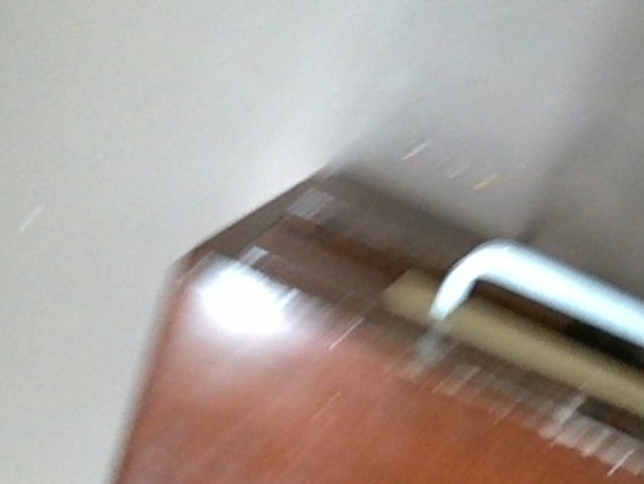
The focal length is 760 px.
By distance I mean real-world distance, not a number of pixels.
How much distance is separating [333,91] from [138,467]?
0.249 metres

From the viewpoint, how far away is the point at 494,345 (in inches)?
11.23

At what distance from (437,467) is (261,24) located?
0.289 m

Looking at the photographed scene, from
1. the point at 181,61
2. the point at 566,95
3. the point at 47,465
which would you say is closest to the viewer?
the point at 566,95

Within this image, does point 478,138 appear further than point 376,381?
Yes

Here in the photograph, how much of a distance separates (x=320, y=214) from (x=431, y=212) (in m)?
0.118

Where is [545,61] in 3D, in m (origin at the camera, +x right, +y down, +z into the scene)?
(0.125, -0.101, 0.425)

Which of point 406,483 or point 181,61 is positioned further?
point 181,61

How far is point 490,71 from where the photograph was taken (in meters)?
0.433

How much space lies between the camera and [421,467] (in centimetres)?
26.7

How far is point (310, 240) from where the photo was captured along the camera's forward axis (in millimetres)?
322

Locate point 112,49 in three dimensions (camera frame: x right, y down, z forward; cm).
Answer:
(-12.0, -11.0, 48.1)

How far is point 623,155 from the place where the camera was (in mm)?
425

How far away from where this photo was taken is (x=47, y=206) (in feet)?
1.682

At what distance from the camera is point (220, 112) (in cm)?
47.4

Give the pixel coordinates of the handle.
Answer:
[633,336]

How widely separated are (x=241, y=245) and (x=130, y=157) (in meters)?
0.224

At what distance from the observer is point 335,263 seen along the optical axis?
30.7cm
